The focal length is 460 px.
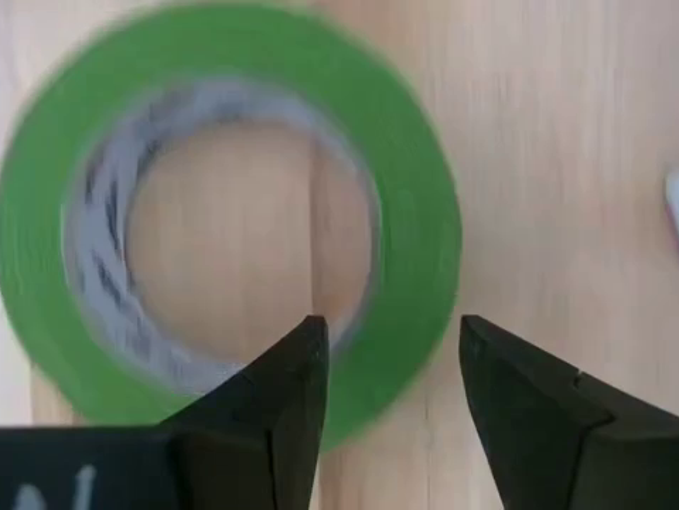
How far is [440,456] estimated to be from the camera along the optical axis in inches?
5.43

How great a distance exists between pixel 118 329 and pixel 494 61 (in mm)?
133

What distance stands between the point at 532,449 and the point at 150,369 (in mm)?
99

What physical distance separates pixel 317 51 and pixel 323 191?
0.04 meters

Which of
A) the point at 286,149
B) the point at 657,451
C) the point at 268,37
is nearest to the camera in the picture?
the point at 657,451

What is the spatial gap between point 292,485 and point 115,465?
4.0cm

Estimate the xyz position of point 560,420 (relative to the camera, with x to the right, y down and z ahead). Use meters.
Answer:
(0.031, 0.023, 0.063)

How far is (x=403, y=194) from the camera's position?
11.7 cm

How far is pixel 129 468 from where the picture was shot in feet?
0.12

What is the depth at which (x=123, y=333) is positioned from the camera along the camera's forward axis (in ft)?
0.43

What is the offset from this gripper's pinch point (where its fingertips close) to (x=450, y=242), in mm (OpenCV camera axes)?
(15, -23, 10)

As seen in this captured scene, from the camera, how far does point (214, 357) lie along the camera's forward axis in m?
0.14

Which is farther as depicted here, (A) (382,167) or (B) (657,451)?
(A) (382,167)

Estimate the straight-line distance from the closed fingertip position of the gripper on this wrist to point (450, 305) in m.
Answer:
0.02

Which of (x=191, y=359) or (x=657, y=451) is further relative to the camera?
(x=191, y=359)

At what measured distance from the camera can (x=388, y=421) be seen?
0.456ft

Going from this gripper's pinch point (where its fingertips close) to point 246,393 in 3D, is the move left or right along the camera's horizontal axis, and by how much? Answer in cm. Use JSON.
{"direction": "left", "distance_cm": 2.8}

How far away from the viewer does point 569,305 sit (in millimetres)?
133

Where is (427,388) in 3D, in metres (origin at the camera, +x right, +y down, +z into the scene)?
(0.027, 0.041, 0.138)

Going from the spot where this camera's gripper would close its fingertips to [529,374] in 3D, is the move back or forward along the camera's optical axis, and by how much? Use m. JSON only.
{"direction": "back", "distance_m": 0.036}

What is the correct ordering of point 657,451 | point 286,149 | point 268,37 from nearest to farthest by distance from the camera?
point 657,451 < point 268,37 < point 286,149

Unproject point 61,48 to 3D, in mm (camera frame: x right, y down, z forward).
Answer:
(-87, -64, 146)

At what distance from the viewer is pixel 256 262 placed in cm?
14.2

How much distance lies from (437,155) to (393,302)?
0.130ft

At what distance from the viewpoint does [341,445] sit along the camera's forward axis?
0.462 feet

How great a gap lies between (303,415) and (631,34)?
139 mm

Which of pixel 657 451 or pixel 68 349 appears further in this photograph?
pixel 68 349
